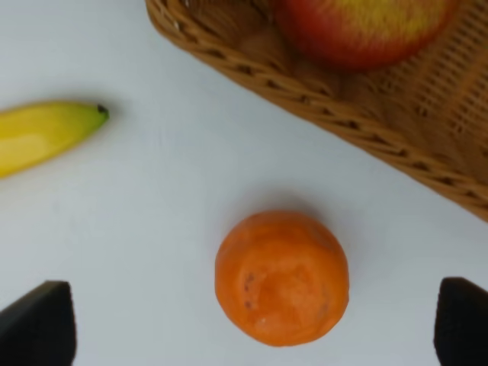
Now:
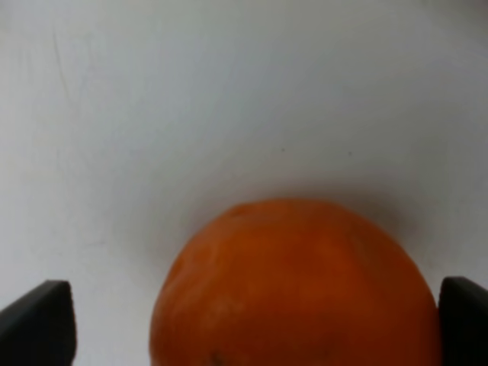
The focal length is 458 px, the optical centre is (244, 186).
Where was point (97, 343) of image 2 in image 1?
[166, 295]
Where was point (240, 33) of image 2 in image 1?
[244, 132]
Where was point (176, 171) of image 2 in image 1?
[211, 199]
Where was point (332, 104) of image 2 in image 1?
[289, 165]
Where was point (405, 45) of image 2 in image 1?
[323, 136]
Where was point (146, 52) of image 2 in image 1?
[197, 142]
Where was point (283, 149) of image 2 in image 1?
[266, 187]
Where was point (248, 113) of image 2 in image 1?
[248, 170]
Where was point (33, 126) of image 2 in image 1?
[139, 179]
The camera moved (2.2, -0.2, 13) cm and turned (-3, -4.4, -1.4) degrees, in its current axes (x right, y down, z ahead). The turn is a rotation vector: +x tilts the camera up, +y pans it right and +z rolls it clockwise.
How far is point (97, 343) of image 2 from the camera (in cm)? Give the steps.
Same point in image 1: (166, 295)
Lens distortion: small
Without the rotation = (166, 295) rotated by (3, 4.4, 1.4) degrees = (200, 268)
Disparity in x = 200 − 97 = 103 px
Pixels from centre = 200 − 244 = -44 px
Depth = (focal length × move right − pixels from centre × move ahead) / disparity = (458 × 2.2 − (-44) × 13) / 103 = (1007.6 − (-572)) / 103 = 1579.6 / 103 = 15.3 cm
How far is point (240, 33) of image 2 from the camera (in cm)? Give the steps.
Same point in image 1: (244, 132)
Lens distortion: small
Without the rotation = (244, 132) rotated by (3, 4.4, 1.4) degrees = (281, 108)
Disparity in y = 108 − 33 = 75 px
Pixels from centre = 108 − 186 = -78 px
Depth = (focal length × move down − pixels from centre × move ahead) / disparity = (458 × (-0.2) − (-78) × 13) / 75 = (-91.6 − (-1014)) / 75 = 922.4 / 75 = 12.3 cm
